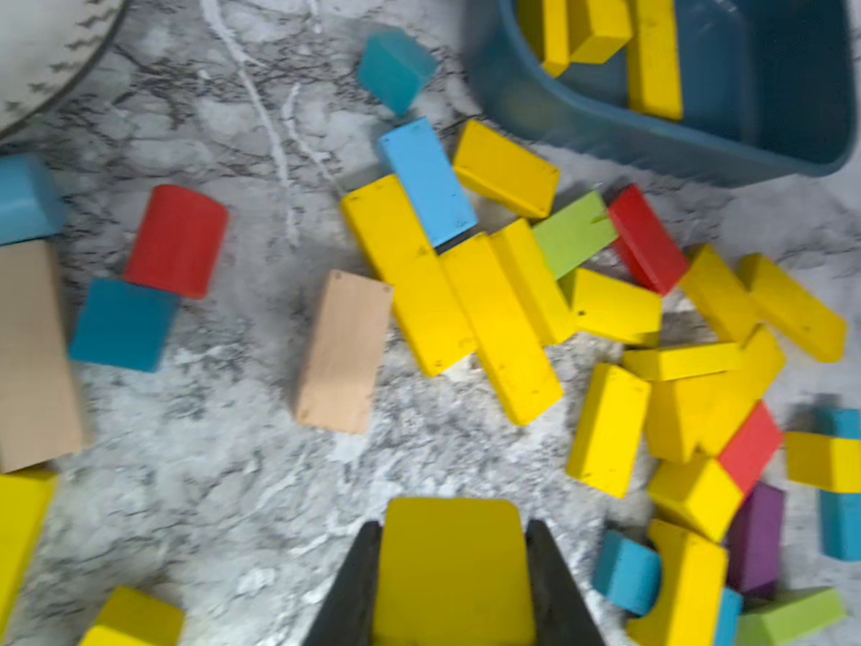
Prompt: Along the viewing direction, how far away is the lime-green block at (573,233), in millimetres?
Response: 262mm

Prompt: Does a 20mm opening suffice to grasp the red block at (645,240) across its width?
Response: no

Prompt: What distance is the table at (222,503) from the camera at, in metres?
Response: 0.199m

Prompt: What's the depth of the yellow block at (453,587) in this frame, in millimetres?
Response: 76mm

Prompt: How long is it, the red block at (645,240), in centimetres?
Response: 6.0cm

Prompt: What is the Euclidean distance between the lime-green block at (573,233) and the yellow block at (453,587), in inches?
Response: 8.2in

